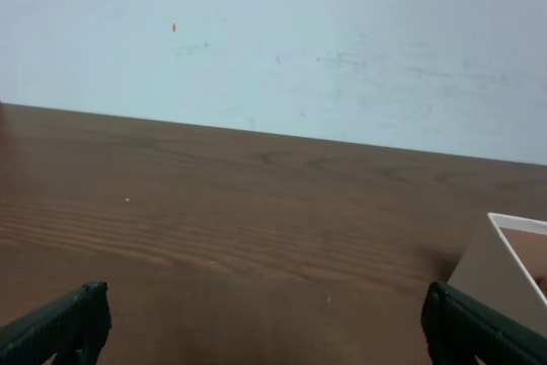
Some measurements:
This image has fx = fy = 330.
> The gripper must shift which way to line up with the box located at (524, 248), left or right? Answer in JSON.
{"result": "right"}
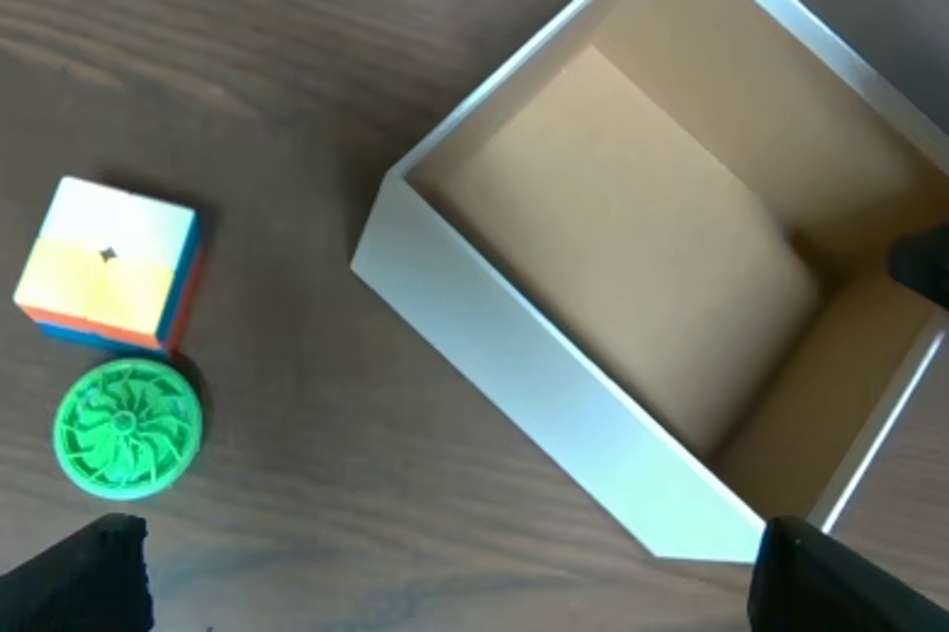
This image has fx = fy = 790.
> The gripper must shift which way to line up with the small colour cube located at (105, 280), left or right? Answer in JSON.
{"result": "left"}
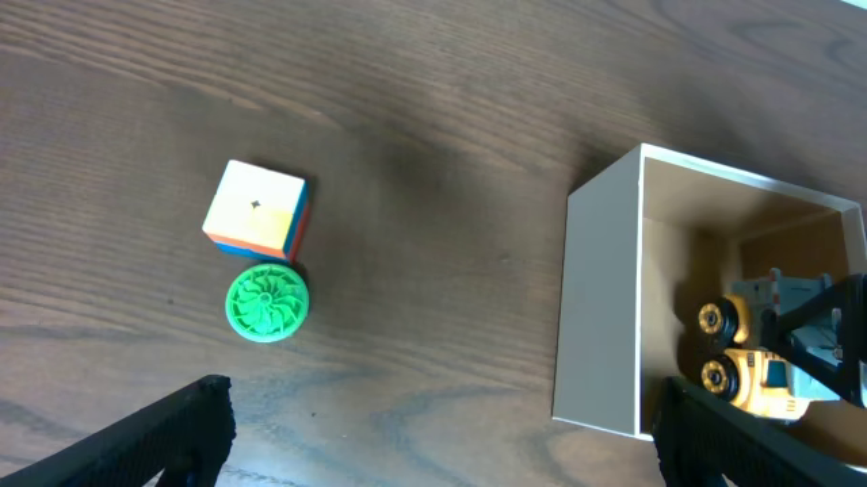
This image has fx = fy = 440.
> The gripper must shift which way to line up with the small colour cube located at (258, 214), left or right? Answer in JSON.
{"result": "left"}
